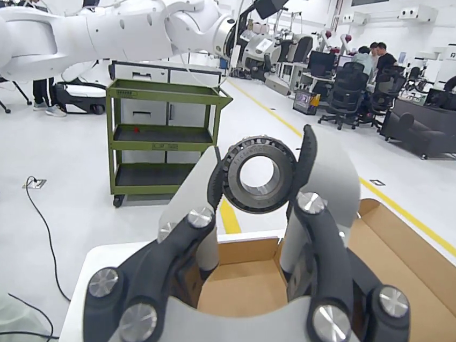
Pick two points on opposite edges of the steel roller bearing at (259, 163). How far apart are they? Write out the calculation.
True span ~ 3.6 cm
Edges: (252, 212), (263, 136)
Span in pixels = sqrt((263 - 252)**2 + (212 - 136)**2) = 77 px
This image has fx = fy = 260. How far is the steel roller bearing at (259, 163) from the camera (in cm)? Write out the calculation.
Depth = focal length * true span / span in pixels = 260 * 3.6 / 77 = 12.2 cm
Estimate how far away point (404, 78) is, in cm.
343.3
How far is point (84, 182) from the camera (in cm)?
182.4
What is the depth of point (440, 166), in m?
2.884
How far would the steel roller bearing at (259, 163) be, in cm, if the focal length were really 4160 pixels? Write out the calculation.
Depth = focal length * true span / span in pixels = 4160 * 3.6 / 77 = 194.5 cm
